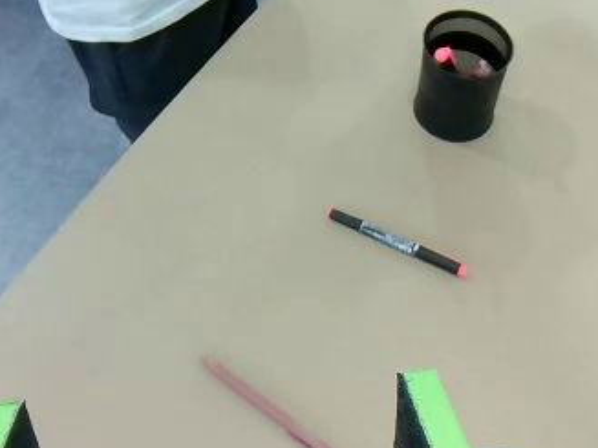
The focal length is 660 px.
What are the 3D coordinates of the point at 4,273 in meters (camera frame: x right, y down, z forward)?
(-0.770, 0.133, 1.623)

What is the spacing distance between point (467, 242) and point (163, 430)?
1.027 ft

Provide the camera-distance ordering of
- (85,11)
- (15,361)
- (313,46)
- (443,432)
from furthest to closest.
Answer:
(85,11)
(313,46)
(15,361)
(443,432)

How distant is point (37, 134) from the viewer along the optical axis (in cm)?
181.9

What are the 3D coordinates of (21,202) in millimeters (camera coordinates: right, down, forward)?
(-763, -60, 1717)

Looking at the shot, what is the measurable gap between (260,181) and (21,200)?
4.307 ft

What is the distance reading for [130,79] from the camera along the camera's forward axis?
0.94 m

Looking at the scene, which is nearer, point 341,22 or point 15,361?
point 15,361

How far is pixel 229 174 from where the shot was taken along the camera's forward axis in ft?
2.08

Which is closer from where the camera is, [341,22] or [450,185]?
[450,185]

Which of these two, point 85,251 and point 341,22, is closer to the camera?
point 85,251

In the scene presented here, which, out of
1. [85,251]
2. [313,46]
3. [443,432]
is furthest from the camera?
[313,46]

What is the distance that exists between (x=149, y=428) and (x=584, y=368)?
14.83 inches

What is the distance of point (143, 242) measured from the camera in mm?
607

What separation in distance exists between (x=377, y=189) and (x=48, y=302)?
0.33 m

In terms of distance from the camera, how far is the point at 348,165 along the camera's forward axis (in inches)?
24.94

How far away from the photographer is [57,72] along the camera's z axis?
192.3 cm

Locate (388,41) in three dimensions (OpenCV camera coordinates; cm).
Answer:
(10.1, -19.7, 70.0)

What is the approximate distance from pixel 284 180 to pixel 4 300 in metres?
0.29

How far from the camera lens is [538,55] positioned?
683 millimetres

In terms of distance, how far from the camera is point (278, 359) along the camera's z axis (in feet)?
1.81

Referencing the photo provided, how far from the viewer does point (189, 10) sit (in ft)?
2.86
